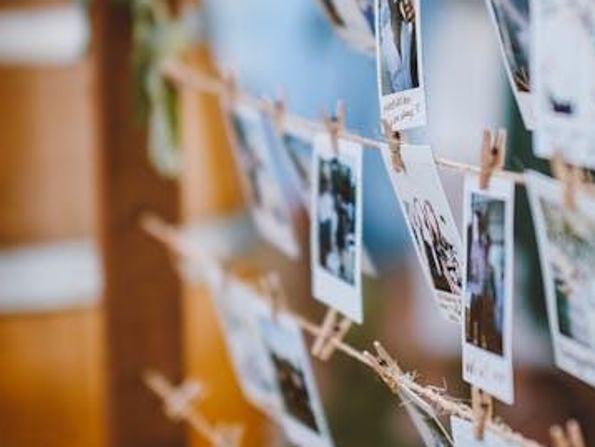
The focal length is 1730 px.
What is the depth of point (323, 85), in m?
0.88
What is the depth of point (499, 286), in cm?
66.9
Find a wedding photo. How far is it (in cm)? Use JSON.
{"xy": [489, 288], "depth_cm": 67.6}
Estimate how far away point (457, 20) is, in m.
0.74
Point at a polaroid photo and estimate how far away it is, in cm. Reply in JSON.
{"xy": [584, 42], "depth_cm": 60.0}
